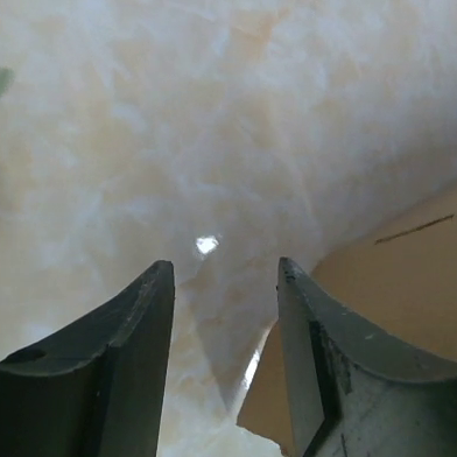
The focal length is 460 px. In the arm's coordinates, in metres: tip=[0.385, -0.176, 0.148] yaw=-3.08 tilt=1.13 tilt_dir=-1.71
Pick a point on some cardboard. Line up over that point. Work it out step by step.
Cardboard: pixel (440, 287)
Where the gripper would land: (140, 290)
Gap right in the picture ≈ 0.100 m
Gap up in the picture ≈ -0.002 m
Picture right, in the arm's axes = (cos(yaw), sin(yaw)) = (cos(-3.08), sin(-3.08)) = (-0.998, -0.062)
Picture up, in the arm's axes = (-sin(yaw), cos(yaw)) = (0.062, -0.998)
Move = gap right · picture right + gap up · picture up = 0.100 · (-0.998, -0.062) + (-0.002) · (0.062, -0.998) = (-0.100, -0.004) m
Goal = tip + move = (0.385, -0.176) + (-0.100, -0.004) = (0.285, -0.180) m
Length of the move = √((-0.100)² + (-0.004)²) = 0.100 m
Lined up before moving (within 0.02 m)? 0.100 ≥ 0.02, so no
